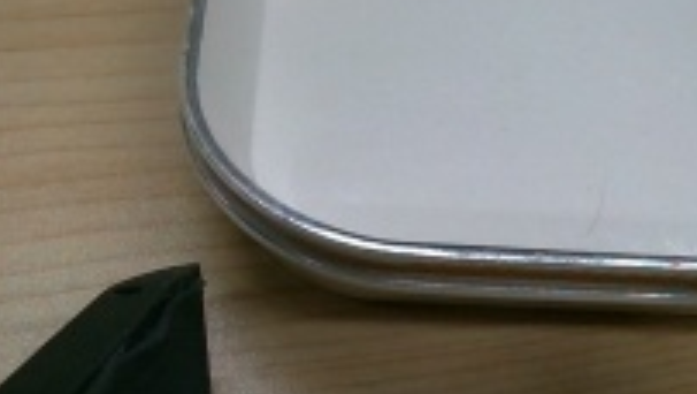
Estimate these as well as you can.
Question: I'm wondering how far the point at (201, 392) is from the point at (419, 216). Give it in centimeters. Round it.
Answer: Just about 5 centimeters.

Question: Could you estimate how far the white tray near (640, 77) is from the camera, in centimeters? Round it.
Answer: Looks like 14 centimeters.

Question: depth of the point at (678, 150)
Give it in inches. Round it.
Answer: I'd estimate 5 inches.

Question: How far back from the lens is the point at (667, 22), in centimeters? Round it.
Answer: Approximately 16 centimeters.

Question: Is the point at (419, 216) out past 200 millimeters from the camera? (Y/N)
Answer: N

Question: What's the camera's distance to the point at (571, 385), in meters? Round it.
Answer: About 0.11 meters.

